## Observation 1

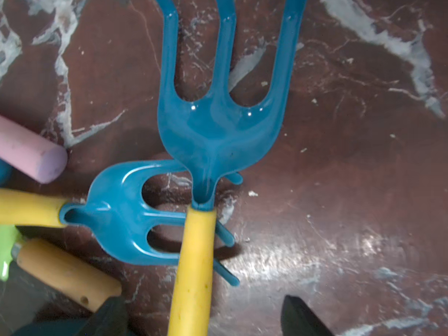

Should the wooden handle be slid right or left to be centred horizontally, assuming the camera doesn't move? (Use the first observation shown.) Right
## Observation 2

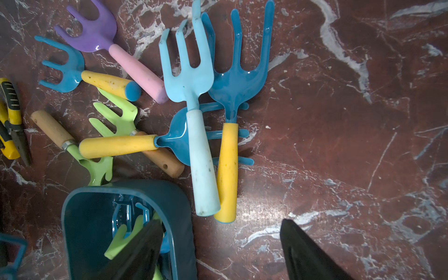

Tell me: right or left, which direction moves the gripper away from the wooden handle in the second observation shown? Right
